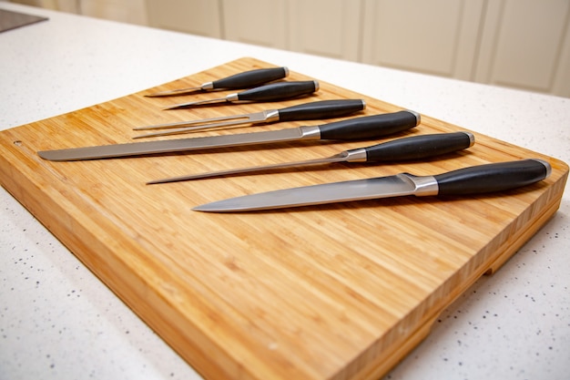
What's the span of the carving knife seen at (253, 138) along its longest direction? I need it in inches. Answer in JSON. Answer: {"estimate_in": 12.6}
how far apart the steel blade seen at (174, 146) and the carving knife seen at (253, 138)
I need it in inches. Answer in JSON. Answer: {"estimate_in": 2.7}
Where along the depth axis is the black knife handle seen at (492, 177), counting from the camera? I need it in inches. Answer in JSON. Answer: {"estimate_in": 24.0}
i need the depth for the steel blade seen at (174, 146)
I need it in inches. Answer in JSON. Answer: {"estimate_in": 26.7}
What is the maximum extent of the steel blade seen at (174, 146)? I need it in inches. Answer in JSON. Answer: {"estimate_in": 9.1}
